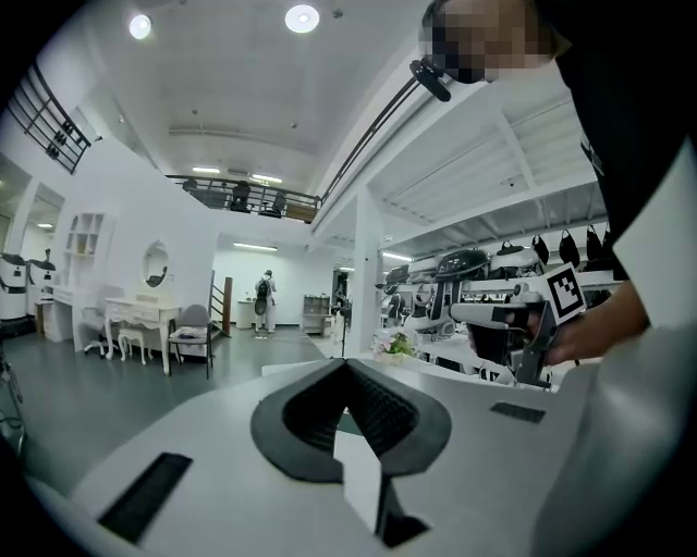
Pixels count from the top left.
Does pixel (265, 350) appear closer to the camera than pixel (326, 282) in this picture? Answer yes or no.
Yes.
What's the z-distance of pixel (368, 147) from the camera? A rough figure will do.
5 ft.
Tell me: pixel (363, 332) or pixel (284, 344), which is nearer the camera?
Pixel (363, 332).
